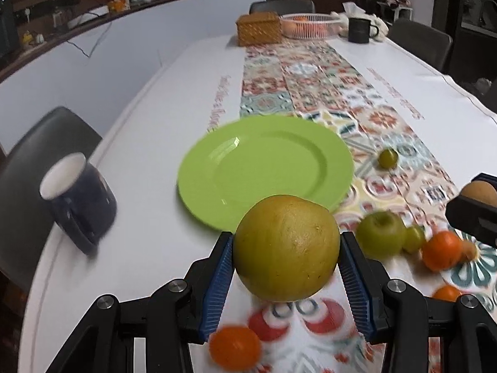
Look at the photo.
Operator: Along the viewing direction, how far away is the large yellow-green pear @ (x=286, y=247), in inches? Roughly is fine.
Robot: 4
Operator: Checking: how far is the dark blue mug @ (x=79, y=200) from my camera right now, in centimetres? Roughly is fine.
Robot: 21
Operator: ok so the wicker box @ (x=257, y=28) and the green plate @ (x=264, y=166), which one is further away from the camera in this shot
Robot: wicker box
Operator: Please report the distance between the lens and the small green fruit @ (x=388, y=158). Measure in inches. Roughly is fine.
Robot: 12
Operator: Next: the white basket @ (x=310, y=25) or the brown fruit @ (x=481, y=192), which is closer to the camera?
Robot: brown fruit
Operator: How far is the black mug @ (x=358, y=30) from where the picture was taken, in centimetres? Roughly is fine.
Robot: 81
